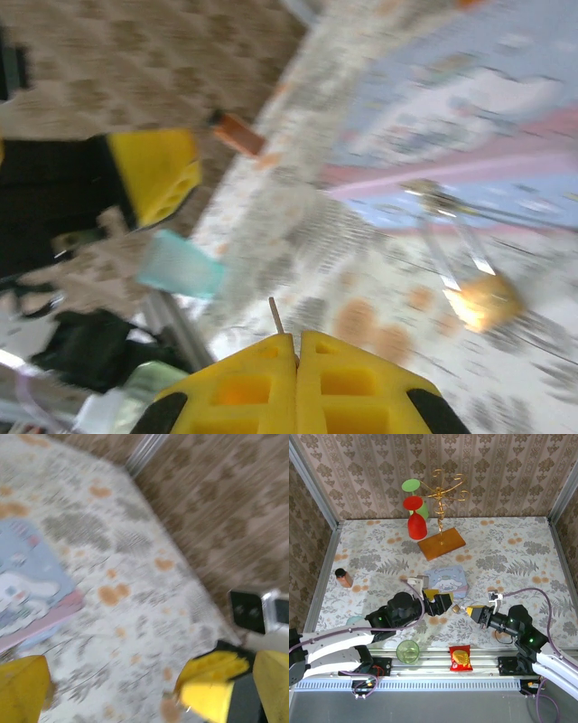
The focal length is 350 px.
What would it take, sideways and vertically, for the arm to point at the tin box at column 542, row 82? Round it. right by 0.11 meters, then up by 0.06 meters
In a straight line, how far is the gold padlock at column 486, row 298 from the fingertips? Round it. 0.14 meters
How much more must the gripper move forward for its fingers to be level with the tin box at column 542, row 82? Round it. 0.10 meters
